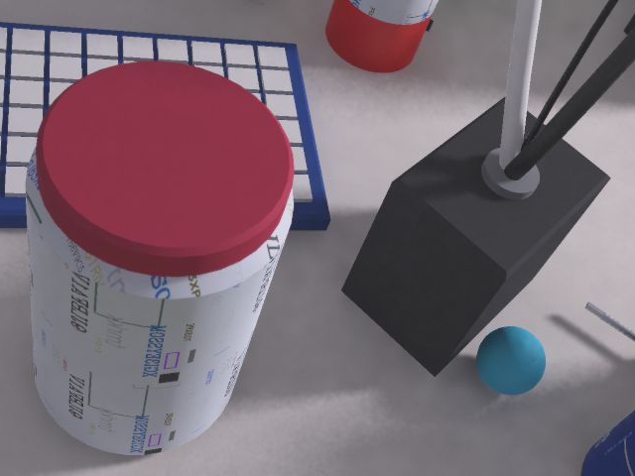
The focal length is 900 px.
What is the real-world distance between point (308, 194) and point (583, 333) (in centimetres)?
16.5

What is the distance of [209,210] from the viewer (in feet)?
0.904

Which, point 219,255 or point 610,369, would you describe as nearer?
point 219,255

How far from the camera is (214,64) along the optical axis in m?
0.506

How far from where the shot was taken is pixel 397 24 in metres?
0.525

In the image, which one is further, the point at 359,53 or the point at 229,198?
the point at 359,53

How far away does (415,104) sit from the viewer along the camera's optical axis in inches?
21.57

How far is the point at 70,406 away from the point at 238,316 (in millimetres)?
90

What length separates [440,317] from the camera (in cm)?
40.9

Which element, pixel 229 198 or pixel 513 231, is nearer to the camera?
pixel 229 198

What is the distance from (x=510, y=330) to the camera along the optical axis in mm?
427

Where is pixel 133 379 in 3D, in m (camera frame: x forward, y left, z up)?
(0.320, 0.065, -0.050)

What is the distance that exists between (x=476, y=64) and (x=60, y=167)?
1.220 ft

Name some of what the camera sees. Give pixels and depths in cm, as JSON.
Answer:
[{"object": "ball", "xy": [511, 360], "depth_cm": 41.8}, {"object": "jar", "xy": [151, 249], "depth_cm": 26.4}]

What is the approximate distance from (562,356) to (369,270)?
4.65 inches

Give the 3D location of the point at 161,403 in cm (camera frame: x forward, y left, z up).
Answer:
(33.9, 5.9, -6.2)

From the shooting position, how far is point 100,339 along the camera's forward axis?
302 millimetres

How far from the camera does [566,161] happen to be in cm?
41.3
